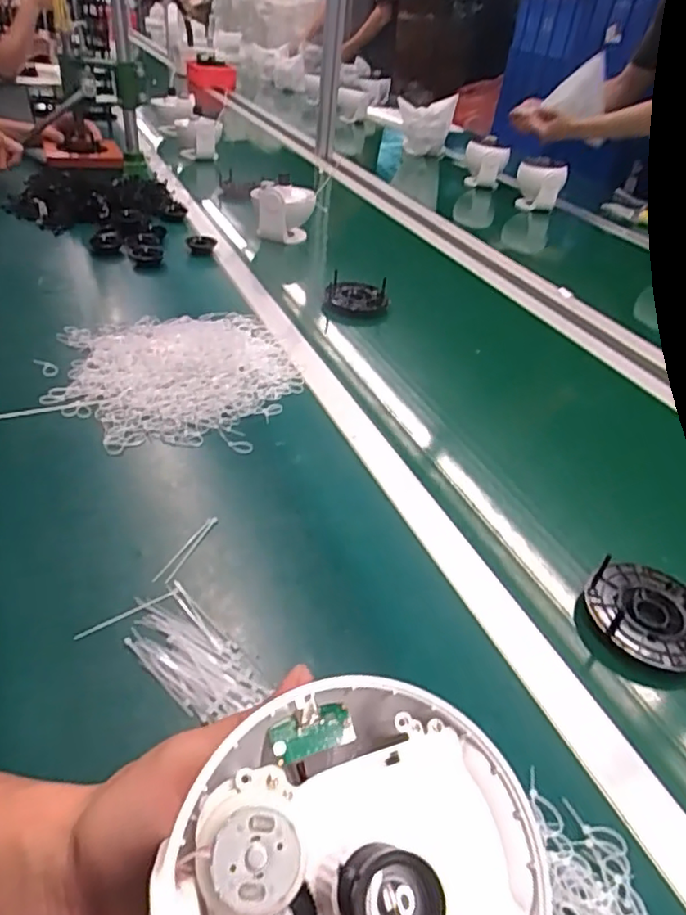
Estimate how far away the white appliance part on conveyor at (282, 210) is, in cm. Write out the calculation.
Edges: (252, 201), (316, 201)
True span ~ 12.3 cm
Span in the image = 316 - 252 = 64 px
Focal length ~ 600 px
Distance from the camera = focal length * true span / span in the image = 600 * 12.3 / 64 = 115.3 cm
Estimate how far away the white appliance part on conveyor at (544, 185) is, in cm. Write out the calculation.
Edges: (540, 158), (540, 212)
True span ~ 14.1 cm
Span in the image = 212 - 158 = 54 px
Distance from the camera = focal length * true span / span in the image = 600 * 14.1 / 54 = 156.7 cm
